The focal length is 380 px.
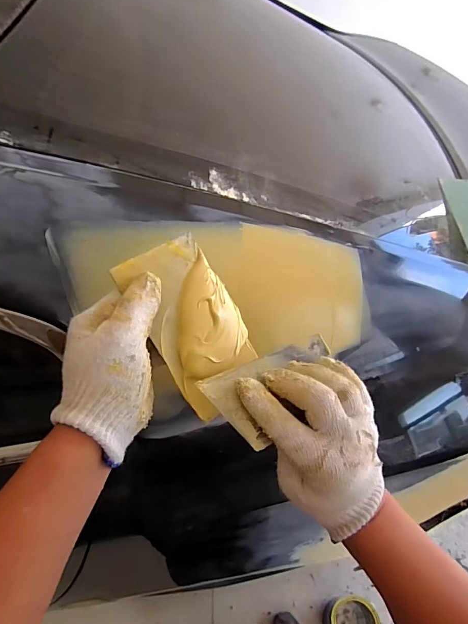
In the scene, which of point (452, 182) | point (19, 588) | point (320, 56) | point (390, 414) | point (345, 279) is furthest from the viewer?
point (320, 56)

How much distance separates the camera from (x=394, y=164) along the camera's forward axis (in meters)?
2.166

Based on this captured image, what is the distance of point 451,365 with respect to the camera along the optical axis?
0.545 metres

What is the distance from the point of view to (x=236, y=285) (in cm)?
45.9

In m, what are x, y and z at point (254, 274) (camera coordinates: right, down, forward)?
(0.027, -0.042, 0.465)

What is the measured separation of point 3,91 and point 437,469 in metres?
0.756

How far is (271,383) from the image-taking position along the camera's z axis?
317 millimetres

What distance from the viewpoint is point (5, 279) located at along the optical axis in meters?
0.402

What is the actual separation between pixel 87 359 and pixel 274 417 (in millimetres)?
151

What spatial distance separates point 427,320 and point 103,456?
18.34 inches

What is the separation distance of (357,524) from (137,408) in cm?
21.3

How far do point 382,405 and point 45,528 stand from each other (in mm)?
446

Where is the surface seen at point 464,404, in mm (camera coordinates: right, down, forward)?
(355, 144, 543)

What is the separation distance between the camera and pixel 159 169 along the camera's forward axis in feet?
1.522

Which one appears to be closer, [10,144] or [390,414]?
[10,144]

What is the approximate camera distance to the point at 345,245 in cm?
49.6

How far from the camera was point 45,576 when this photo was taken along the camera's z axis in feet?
0.910

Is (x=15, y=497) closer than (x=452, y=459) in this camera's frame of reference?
Yes

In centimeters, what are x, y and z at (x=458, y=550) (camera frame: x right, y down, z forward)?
(88.7, 94.4, 133.7)

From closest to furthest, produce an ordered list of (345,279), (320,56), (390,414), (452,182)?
(345,279) < (390,414) < (452,182) < (320,56)

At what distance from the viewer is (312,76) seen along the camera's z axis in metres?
2.132

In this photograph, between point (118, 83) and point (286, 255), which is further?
point (118, 83)

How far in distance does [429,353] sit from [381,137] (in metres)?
1.946
